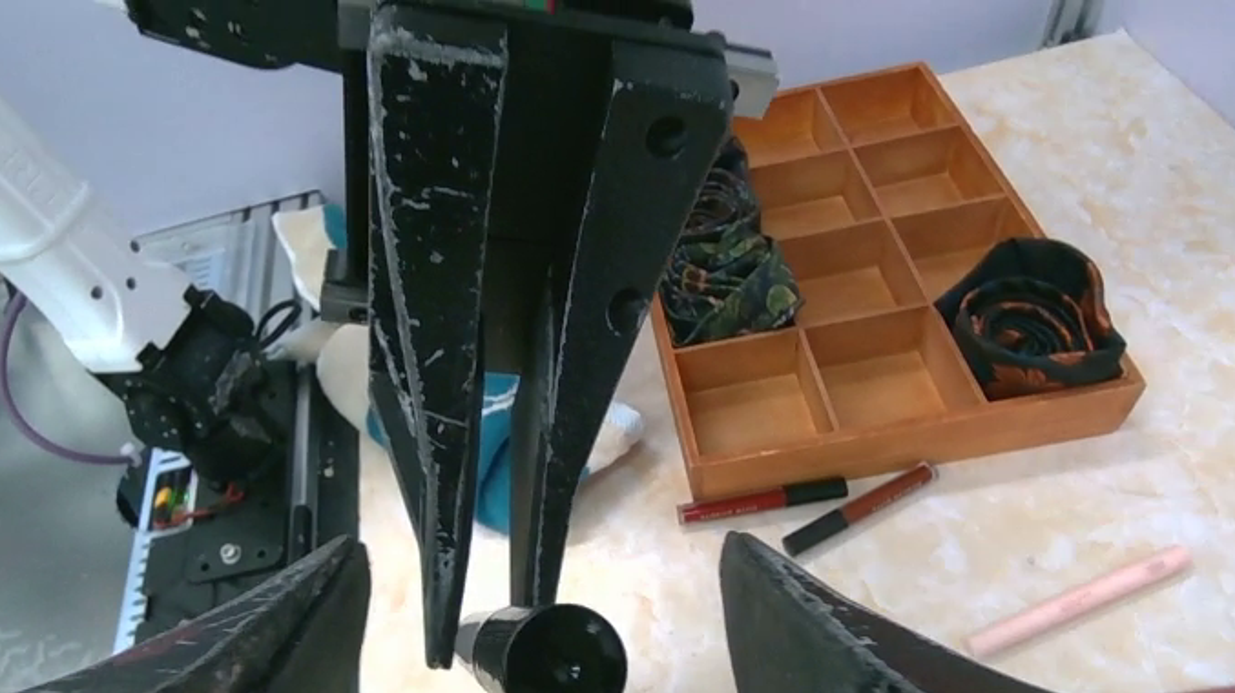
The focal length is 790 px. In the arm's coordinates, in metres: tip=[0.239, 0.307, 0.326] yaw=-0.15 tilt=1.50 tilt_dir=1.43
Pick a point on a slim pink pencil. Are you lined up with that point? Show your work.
Slim pink pencil: pixel (1153, 569)
Spot straight below the gripper: (557, 587)
Error right in the image ≈ 0.281 m
Error up in the image ≈ 0.121 m
Image right, in the arm's axes = (cos(yaw), sin(yaw)) = (cos(-0.15), sin(-0.15)) = (0.989, -0.149)
Image up, in the arm's axes = (-sin(yaw), cos(yaw)) = (0.149, 0.989)
Move = error right × image right + error up × image up = 0.281 × (0.989, -0.149) + 0.121 × (0.149, 0.989) = (0.296, 0.078) m
New position = tip + move = (0.239, 0.307) + (0.296, 0.078) = (0.535, 0.385) m
Distance to move = √(0.296² + 0.078²) = 0.306 m
Lined up (within 0.02 m)? 0.306 ≥ 0.02, so no
